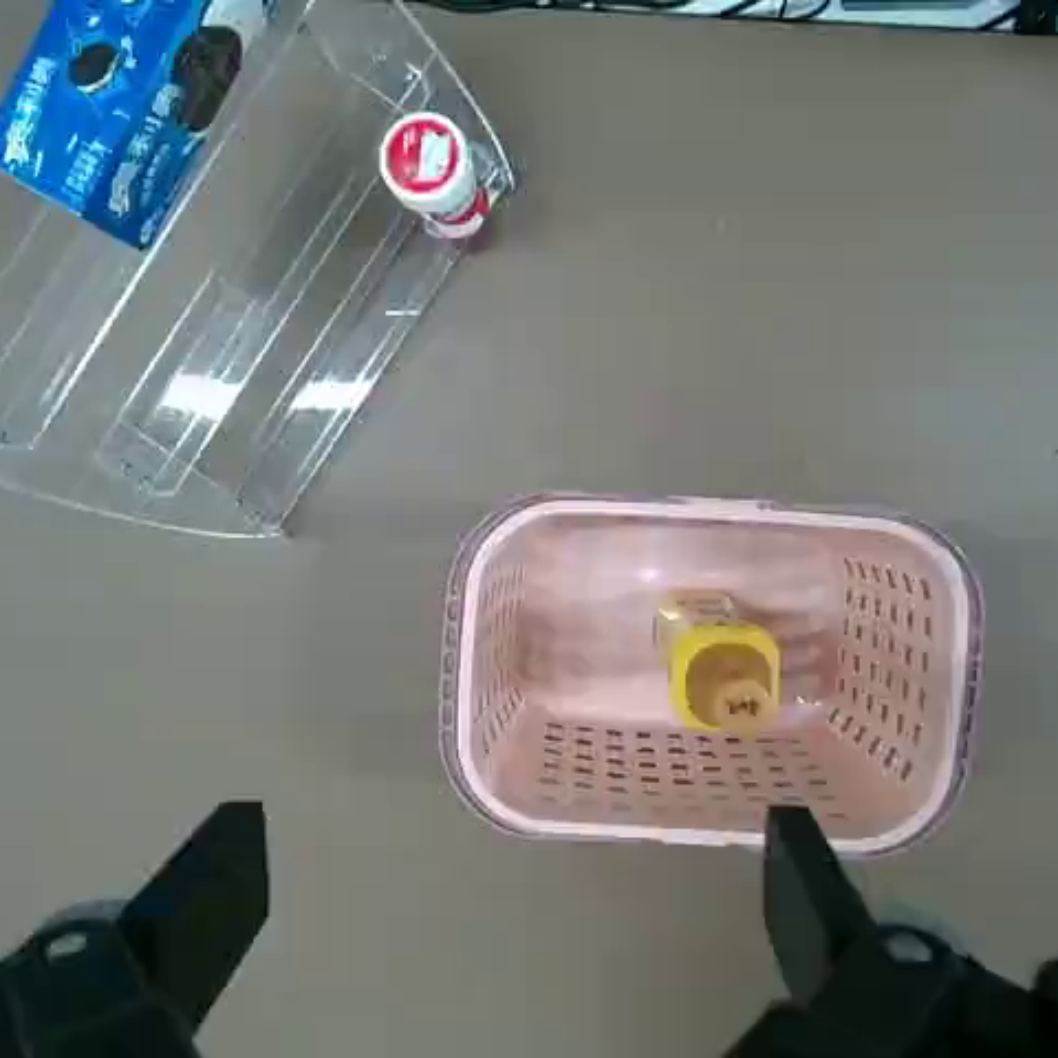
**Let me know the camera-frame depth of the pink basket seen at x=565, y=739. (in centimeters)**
about 61.6 cm

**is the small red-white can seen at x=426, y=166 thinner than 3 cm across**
no

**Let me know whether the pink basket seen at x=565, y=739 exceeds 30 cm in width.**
no

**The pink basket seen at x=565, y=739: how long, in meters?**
about 0.300 m

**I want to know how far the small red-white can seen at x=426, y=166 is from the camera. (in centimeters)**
about 51.5 cm

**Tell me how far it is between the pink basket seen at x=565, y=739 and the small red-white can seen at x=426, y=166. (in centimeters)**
about 39.2 cm

